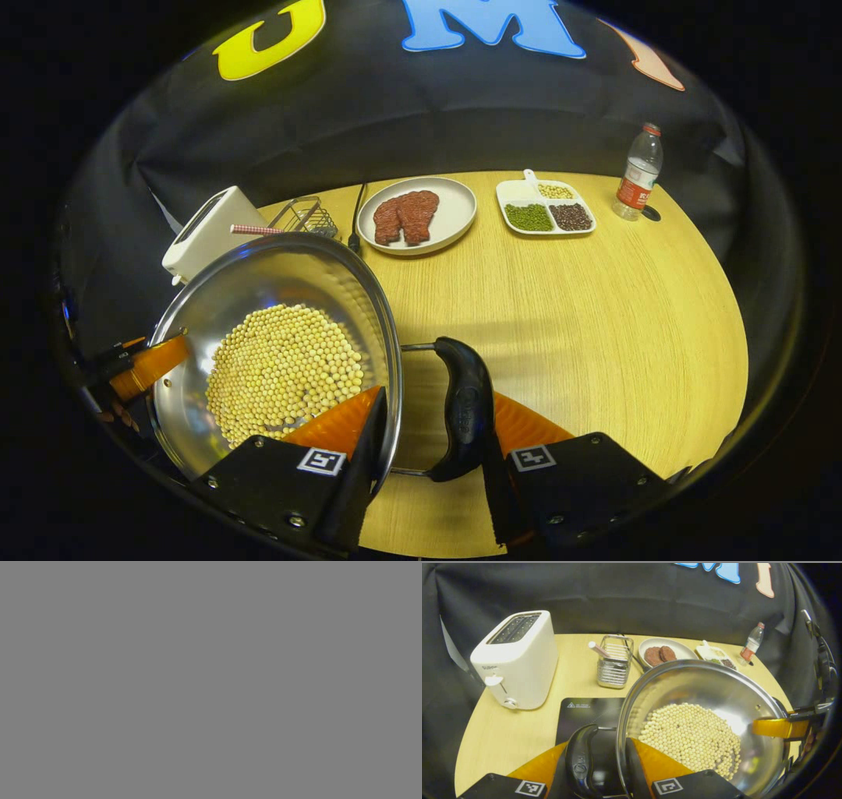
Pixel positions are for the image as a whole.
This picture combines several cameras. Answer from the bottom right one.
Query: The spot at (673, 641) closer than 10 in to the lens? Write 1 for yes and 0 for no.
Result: 0
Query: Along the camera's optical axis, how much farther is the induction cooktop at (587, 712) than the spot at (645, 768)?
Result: 7.5 in.
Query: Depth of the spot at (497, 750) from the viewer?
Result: 8.4 in.
